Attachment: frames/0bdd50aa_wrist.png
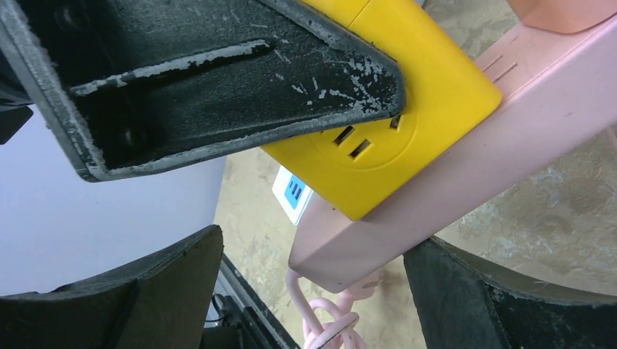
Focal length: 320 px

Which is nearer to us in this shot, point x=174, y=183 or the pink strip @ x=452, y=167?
the pink strip @ x=452, y=167
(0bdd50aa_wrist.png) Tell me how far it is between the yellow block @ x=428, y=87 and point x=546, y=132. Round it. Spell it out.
four centimetres
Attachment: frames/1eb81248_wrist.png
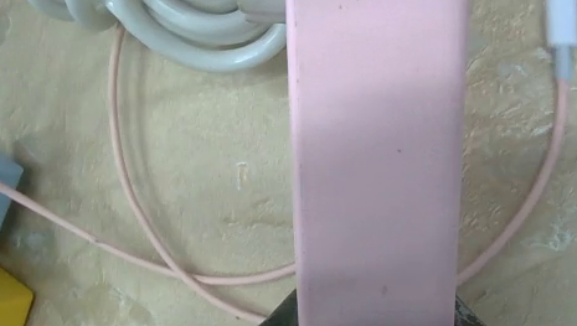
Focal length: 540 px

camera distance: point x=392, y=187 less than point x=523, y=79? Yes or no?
yes
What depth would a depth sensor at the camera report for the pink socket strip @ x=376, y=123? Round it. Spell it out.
eight centimetres
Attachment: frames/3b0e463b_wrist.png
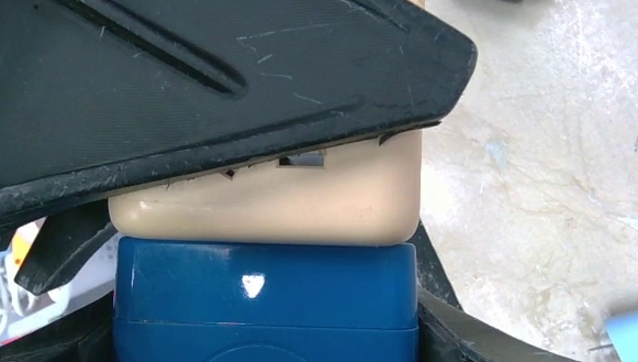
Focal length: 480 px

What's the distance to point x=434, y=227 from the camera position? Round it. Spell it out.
thirty-five centimetres
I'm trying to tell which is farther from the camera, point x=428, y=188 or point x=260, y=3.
point x=428, y=188
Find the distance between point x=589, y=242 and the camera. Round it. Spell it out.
thirty centimetres
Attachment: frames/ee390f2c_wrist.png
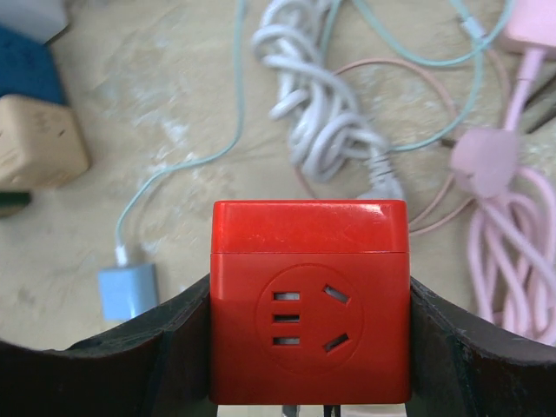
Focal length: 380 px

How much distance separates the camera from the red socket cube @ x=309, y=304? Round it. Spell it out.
eleven centimetres
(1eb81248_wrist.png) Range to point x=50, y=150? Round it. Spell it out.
twenty-four centimetres
